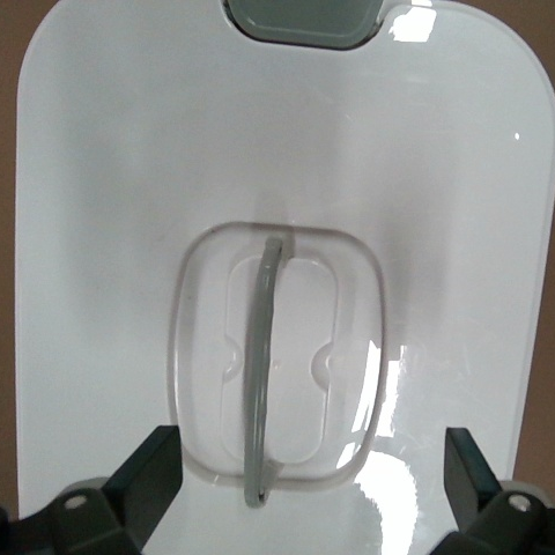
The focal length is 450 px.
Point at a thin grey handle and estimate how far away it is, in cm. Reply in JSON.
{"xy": [261, 309], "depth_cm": 19.5}
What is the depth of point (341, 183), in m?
0.191
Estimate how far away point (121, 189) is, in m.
0.189
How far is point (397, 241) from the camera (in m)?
0.196
